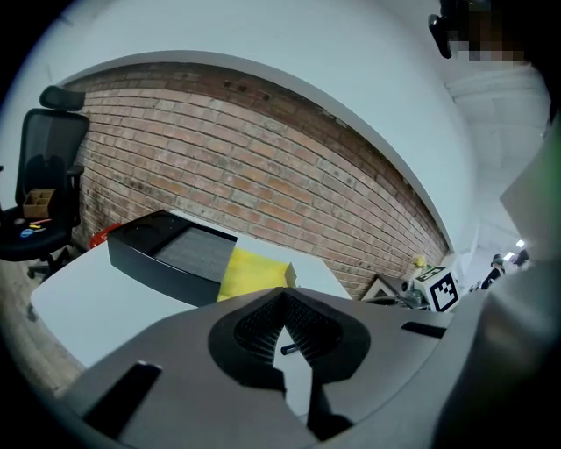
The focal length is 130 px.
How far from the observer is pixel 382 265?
87.4cm

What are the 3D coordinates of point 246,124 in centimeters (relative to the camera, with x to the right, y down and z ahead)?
(-14.7, -42.0, 47.1)

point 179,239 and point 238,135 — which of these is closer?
point 179,239

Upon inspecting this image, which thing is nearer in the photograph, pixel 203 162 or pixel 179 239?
pixel 179 239

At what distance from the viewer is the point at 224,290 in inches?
10.46

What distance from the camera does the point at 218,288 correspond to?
198 millimetres

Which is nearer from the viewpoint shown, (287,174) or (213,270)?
(213,270)

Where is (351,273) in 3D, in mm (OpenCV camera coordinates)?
(486, 345, 821)

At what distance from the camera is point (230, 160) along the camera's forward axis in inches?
19.92

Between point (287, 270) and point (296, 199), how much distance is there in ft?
1.076

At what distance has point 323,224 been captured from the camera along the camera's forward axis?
67.0cm

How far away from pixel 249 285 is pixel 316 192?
49.4 centimetres

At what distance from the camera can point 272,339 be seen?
7.7 cm

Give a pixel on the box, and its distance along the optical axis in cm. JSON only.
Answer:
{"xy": [162, 250], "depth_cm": 21.0}

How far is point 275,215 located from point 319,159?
1.096 ft

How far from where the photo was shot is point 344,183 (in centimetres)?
62.2

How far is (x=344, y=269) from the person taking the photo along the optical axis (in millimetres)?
794

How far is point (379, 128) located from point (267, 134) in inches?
19.51
